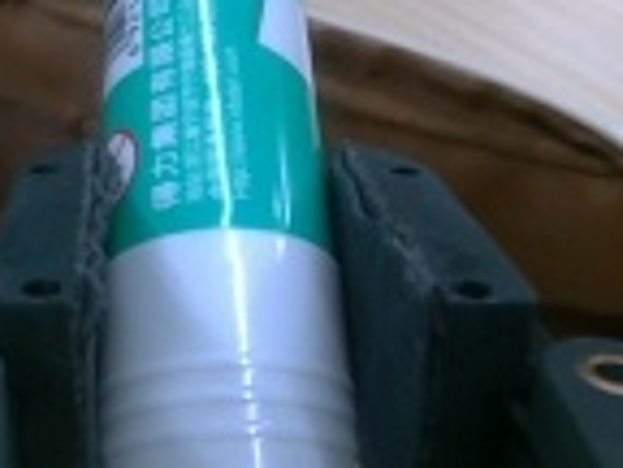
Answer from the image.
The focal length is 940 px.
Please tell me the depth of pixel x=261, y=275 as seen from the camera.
I'd say 9 cm.
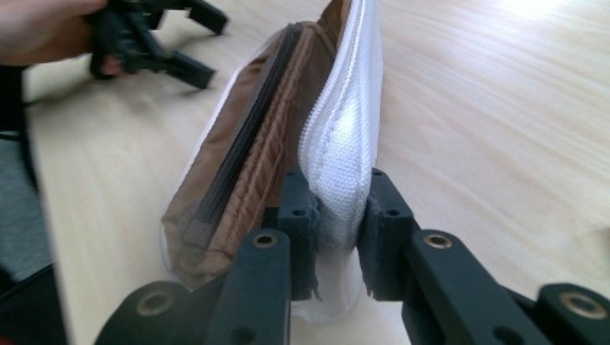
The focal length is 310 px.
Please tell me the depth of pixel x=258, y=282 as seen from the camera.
I'd say 6 cm.
